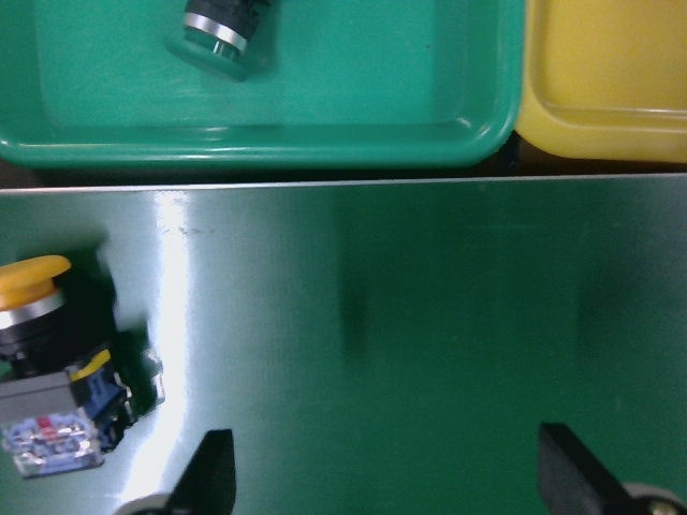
Say whether the yellow button at (27,283) is less than 20 cm from the pincer tips. Answer: Yes
